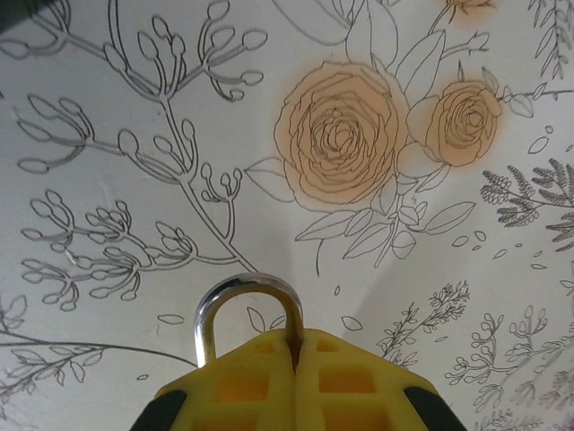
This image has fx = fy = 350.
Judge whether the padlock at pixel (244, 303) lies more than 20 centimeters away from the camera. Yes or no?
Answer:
no
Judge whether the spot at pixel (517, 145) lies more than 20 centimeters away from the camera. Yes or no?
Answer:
no
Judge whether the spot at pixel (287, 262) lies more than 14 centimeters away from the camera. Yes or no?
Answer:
no
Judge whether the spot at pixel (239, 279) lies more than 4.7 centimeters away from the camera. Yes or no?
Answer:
yes
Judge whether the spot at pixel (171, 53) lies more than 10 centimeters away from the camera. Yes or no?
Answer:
no
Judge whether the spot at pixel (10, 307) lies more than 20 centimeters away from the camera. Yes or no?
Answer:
no
